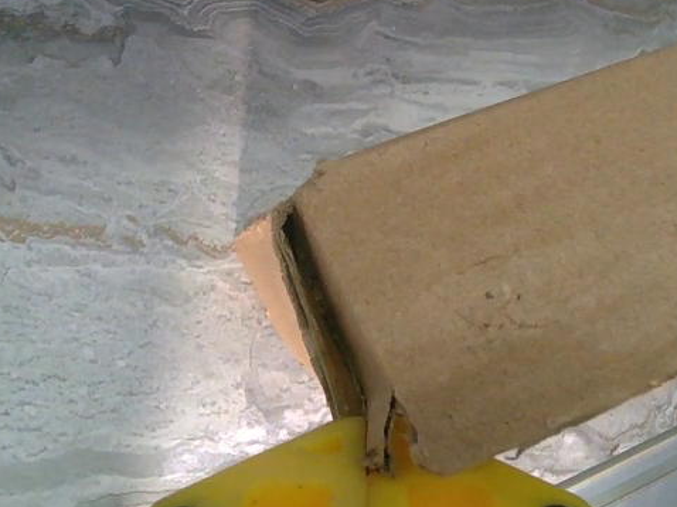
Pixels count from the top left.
<question>Where is the cardboard near <486, 278> vertically relative to where my hand is pointing, in the wrist camera image? Use a full sentence.</question>
<answer>The up/down move of the end effector in its own frame that lines it up with the cardboard near <486, 278> is 0.030 meters up.</answer>
<question>sideways move needed to align with the cardboard near <486, 278>? Use a full sentence.</question>
<answer>Relative to the jaws, the side-to-side position of the cardboard near <486, 278> is 0.018 meters to the right.</answer>
